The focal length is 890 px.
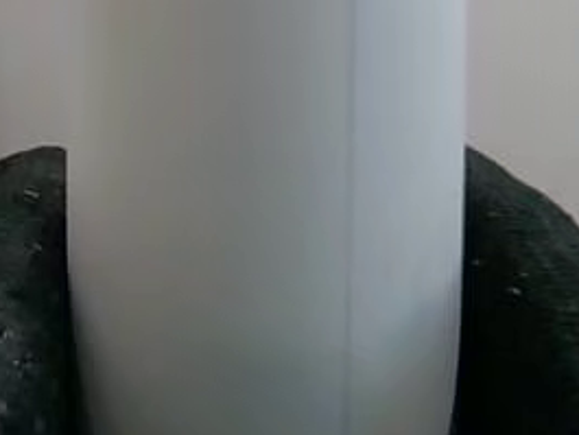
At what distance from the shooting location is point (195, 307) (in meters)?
0.066

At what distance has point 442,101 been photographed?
0.227 ft

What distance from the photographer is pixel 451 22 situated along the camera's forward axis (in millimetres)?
69

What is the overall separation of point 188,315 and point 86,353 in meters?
0.010

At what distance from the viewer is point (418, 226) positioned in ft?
0.226

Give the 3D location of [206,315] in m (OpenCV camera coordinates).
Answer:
(-0.006, 0.007, 0.066)

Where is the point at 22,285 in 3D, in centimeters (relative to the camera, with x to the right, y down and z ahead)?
(-2.0, 0.5, 6.7)

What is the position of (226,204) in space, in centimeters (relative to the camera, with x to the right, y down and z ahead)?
(-0.5, -0.1, 6.4)

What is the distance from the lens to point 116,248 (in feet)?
0.220

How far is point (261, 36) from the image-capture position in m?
0.062

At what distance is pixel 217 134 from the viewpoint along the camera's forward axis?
2.49 inches

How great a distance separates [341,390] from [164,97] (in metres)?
0.025

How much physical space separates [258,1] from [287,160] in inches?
0.45

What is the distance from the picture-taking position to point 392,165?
0.066m

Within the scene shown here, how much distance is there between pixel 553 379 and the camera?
6.5cm
